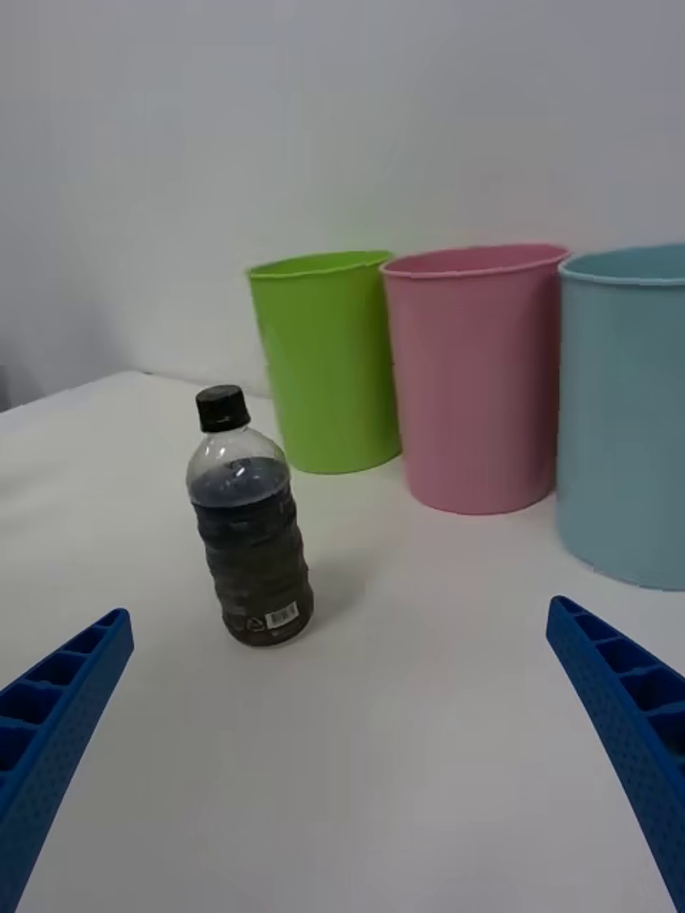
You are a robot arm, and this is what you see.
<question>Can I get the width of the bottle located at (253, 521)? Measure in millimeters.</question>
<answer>66 mm</answer>
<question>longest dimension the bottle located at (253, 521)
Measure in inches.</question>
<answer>7.3 in</answer>
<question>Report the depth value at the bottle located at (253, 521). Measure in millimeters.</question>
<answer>358 mm</answer>
